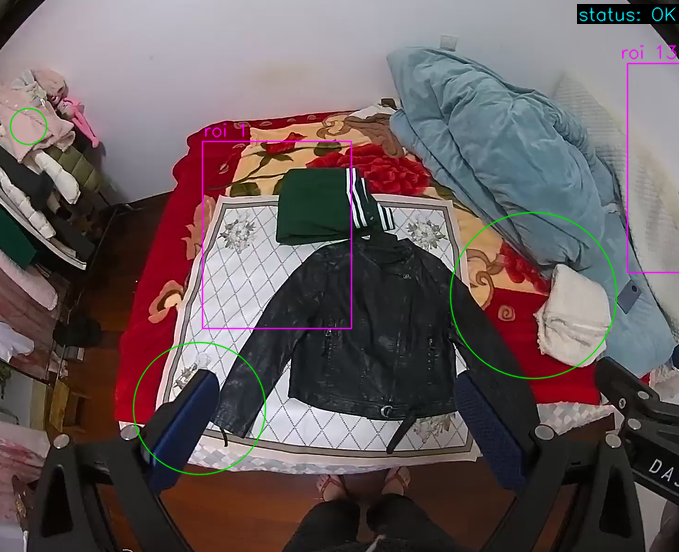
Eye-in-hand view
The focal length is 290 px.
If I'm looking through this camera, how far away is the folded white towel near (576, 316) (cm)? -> around 58 cm
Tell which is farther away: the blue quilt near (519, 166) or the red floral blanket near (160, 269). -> the red floral blanket
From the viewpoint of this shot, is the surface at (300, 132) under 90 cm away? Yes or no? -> no
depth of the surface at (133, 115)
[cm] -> around 104 cm
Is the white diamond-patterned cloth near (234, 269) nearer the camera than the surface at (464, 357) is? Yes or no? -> no
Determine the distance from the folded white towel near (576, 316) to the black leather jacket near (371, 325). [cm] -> around 59 cm
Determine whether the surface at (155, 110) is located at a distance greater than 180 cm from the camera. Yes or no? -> no
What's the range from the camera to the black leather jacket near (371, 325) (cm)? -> around 70 cm
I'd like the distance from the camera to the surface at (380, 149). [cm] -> around 106 cm
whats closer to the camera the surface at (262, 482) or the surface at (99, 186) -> the surface at (262, 482)
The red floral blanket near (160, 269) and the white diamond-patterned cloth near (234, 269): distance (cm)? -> around 28 cm
